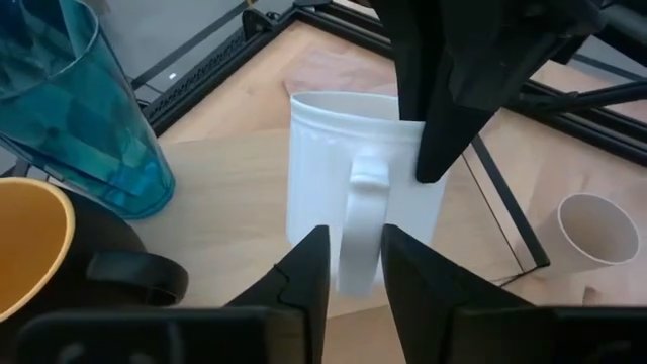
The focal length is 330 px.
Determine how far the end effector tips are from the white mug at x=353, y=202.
1.4 cm.
